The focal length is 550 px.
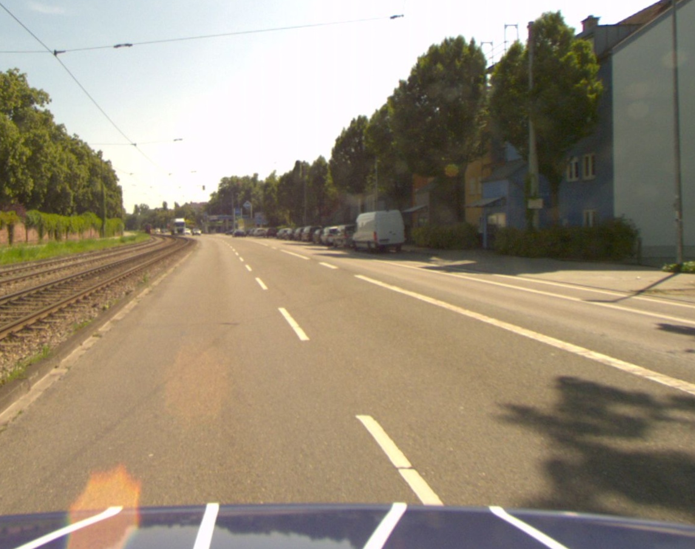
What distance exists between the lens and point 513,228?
2901cm

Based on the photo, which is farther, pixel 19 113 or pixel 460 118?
pixel 19 113

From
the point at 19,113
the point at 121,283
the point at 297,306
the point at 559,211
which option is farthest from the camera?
the point at 19,113

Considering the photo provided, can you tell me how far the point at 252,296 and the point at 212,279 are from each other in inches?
166

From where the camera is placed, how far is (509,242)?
94.9 ft

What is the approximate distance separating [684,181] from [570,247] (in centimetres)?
611

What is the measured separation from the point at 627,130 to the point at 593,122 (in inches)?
96.3

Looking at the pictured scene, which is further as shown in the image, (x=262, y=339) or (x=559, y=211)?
(x=559, y=211)

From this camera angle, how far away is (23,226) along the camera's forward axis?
39190mm

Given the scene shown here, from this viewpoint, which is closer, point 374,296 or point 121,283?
point 374,296

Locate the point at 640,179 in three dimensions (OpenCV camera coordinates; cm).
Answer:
(1242, -440, 2837)

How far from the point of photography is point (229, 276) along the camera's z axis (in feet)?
59.1

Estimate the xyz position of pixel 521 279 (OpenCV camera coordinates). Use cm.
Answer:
(521, 6, 1982)

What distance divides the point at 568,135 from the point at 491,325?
1910 centimetres

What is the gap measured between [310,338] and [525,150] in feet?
77.0

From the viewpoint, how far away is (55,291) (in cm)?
1378

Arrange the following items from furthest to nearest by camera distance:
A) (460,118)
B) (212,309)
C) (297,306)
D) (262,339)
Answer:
(460,118) → (297,306) → (212,309) → (262,339)

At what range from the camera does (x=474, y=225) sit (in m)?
42.1

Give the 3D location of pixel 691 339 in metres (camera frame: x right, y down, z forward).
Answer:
(4.63, 0.86, 9.38)

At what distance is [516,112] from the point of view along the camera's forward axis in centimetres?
2770

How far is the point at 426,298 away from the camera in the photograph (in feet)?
42.3

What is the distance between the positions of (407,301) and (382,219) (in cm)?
2360

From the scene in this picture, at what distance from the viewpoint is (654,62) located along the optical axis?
1104 inches
